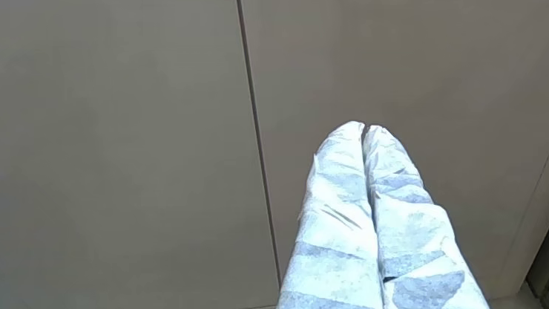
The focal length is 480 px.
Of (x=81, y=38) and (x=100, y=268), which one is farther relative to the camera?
(x=100, y=268)

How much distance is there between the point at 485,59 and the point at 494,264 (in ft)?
1.95

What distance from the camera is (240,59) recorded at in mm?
682

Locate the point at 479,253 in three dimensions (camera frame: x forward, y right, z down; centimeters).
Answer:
(103.4, 46.1, 22.2)

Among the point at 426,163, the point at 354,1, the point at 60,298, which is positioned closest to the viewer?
the point at 354,1

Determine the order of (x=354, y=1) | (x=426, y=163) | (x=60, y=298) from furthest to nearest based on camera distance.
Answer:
(x=60, y=298) → (x=426, y=163) → (x=354, y=1)

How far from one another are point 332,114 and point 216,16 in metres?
0.23

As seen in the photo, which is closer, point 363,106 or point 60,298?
point 363,106

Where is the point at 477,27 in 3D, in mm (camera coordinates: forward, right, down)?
(647, 282, -175)

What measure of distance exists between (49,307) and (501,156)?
991 millimetres

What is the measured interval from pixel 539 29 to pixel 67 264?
3.082 feet

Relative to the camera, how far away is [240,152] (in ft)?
2.63

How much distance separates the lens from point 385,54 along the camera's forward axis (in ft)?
2.21

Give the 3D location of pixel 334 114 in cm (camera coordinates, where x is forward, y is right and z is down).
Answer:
(73.8, 9.4, -6.2)

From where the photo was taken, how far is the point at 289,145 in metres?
0.78

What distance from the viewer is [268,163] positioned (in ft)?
2.66

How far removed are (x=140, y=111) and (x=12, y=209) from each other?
325mm

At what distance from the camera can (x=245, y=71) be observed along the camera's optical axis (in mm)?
695

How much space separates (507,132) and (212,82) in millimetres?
495

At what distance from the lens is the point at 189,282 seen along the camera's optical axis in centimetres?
106.2

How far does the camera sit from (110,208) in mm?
883

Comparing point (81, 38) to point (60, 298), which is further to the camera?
point (60, 298)

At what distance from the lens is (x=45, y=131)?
75.9 cm
